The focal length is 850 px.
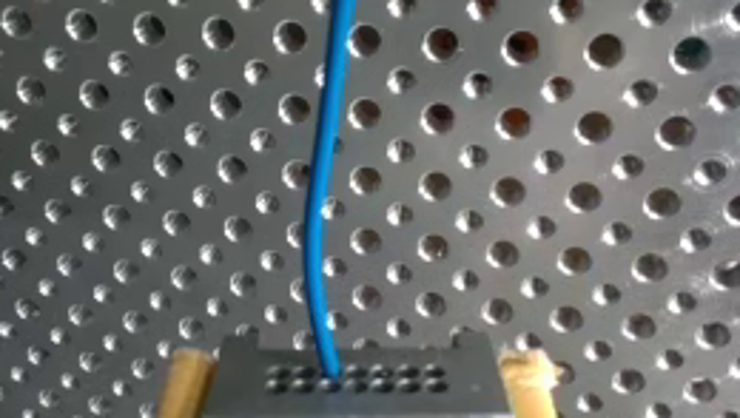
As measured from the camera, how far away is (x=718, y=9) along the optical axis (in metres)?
0.206

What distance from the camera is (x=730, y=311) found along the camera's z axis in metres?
0.243

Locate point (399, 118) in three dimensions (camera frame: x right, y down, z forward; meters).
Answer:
(0.008, -0.024, 0.233)

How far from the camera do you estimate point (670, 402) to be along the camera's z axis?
26.0cm

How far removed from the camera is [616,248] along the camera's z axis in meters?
0.241

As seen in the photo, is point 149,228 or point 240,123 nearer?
point 240,123

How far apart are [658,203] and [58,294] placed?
0.636ft

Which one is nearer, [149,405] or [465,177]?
[465,177]

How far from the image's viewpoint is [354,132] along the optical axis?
23.8 centimetres

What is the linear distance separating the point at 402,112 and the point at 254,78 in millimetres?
43

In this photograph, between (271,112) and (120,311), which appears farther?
(120,311)

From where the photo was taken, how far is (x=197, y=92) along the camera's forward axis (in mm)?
244

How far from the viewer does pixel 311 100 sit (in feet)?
0.778

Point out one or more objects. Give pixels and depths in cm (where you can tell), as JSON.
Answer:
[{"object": "bench", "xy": [710, 206], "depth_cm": 23.0}, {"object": "blue cable", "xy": [325, 180]}]

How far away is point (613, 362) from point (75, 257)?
0.572ft

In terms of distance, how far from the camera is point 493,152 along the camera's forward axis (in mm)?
233

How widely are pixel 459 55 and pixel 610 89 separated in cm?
3.9

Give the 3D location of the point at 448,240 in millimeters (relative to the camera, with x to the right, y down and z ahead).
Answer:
(23, 9, 248)
